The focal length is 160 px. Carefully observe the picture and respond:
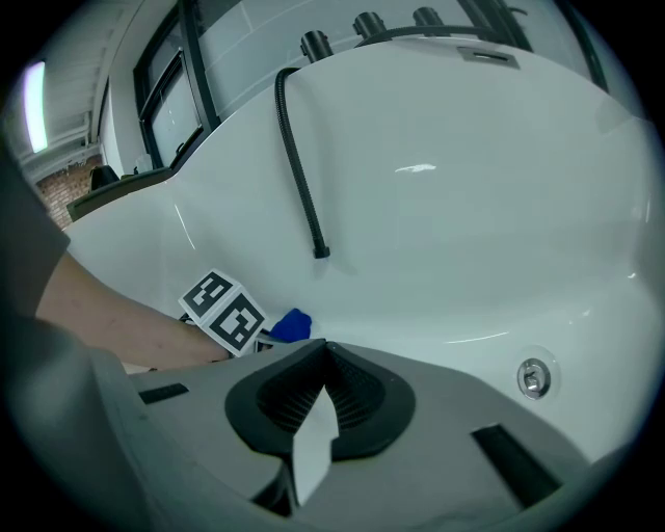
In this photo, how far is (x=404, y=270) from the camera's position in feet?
0.659

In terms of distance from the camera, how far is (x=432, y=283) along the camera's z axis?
19.3 cm

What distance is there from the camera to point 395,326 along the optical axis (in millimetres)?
240

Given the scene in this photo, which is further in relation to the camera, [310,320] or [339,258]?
[310,320]

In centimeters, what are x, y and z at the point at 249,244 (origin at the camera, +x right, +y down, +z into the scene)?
(-15.4, -3.8, 27.6)

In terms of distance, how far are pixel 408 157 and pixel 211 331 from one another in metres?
0.297

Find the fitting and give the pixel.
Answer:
(534, 377)

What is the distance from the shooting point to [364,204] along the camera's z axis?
188 millimetres

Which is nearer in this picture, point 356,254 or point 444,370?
point 444,370

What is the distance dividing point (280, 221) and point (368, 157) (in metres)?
0.158

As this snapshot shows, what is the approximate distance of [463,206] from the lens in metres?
0.150

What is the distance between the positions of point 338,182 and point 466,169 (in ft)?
0.523

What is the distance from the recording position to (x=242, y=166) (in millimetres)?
220

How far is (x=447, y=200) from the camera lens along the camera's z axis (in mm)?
154

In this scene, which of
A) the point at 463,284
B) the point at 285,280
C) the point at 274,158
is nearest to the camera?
the point at 463,284

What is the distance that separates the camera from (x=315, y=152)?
18.1cm

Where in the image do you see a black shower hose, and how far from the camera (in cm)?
(296, 158), 17.2 cm

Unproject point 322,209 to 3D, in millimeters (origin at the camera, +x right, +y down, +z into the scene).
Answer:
(-12, -76, 206)

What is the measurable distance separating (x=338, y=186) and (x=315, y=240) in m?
0.077
